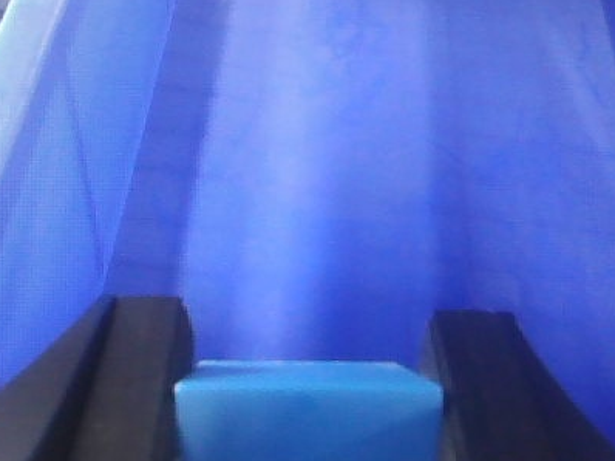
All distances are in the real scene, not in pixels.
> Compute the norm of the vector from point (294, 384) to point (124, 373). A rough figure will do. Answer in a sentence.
I get 0.02 m.
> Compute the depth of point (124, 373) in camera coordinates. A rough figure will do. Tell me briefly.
Roughly 0.10 m from the viewpoint.
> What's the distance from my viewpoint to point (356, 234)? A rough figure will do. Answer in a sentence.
I'd estimate 0.42 m.
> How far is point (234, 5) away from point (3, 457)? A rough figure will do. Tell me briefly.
approx 0.46 m
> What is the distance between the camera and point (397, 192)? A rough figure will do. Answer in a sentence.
It's roughly 0.44 m from the lens.
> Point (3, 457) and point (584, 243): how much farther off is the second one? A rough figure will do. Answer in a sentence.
Point (584, 243) is farther by 0.37 m.
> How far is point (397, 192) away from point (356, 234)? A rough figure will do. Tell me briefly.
Close to 0.04 m.
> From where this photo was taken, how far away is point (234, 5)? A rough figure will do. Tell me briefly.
0.50 m.
